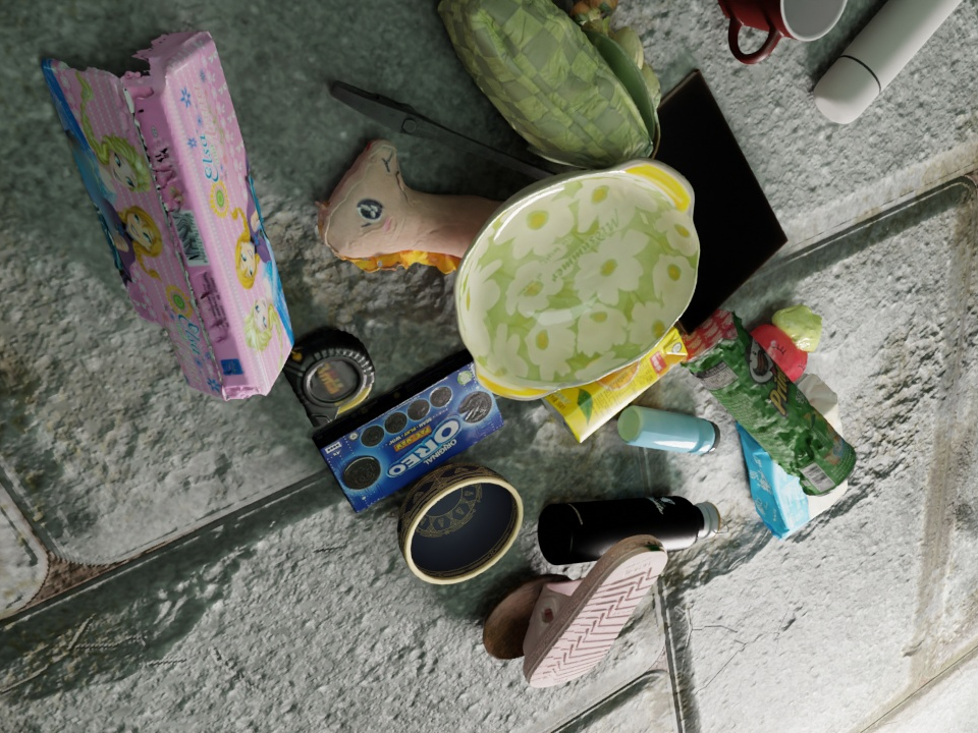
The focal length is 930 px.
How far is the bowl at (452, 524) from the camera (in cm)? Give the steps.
Edge pixels: (398, 522), (522, 522)
Physical size ≈ 11.1 cm
Size in pixels = 522 − 398 = 124 px
Depth = focal length × physical size / size in pixels = 930 × 11.1 / 124 = 83.2 cm
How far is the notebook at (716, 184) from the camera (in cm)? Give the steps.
Edge pixels: (694, 69), (725, 302)
Physical size ≈ 21.6 cm
Size in pixels = √((725 − 694)² + (302 − 69)²) = 235 px
Depth = focal length × physical size / size in pixels = 930 × 21.6 / 235 = 85.5 cm
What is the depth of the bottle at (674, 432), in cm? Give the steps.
Edge pixels: (617, 422), (718, 439)
Physical size ≈ 10.7 cm
Size in pixels = √((718 − 617)² + (439 − 422)²) = 102 px
Depth = focal length × physical size / size in pixels = 930 × 10.7 / 102 = 97.6 cm
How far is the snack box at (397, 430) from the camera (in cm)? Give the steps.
Edge pixels: (333, 474), (487, 389)
Physical size ≈ 15.0 cm
Size in pixels = √((487 − 333)² + (474 − 389)²) = 176 px
Depth = focal length × physical size / size in pixels = 930 × 15.0 / 176 = 79.3 cm
